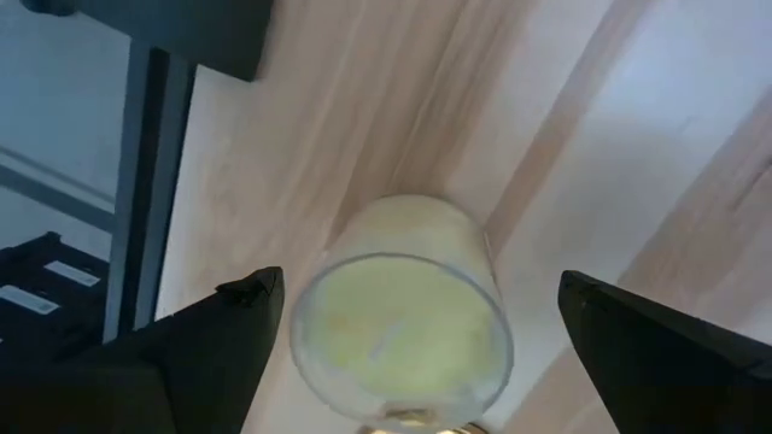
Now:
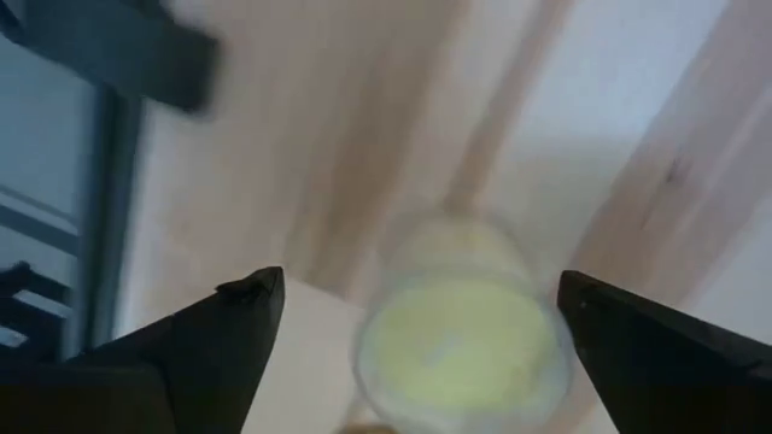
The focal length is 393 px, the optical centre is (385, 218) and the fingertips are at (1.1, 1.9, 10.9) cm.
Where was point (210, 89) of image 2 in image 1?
[263, 52]
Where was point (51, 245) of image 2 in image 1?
[84, 221]
